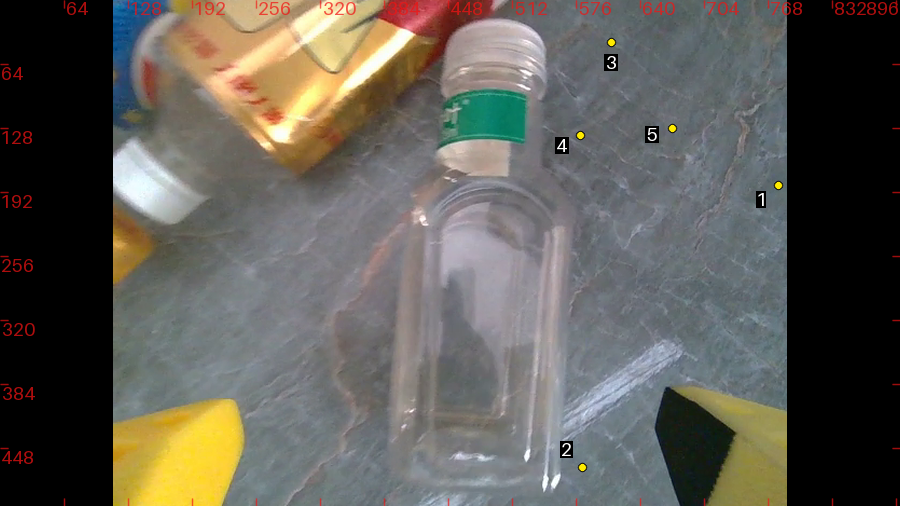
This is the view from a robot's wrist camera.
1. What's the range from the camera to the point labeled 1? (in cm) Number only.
20.2
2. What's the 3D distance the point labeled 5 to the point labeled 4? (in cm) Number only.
4.5
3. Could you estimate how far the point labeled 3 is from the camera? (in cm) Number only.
20.6
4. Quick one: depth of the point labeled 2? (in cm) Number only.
18.4
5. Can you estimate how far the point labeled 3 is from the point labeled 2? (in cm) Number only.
19.8
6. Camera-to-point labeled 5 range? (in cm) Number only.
20.3
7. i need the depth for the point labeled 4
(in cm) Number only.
20.0
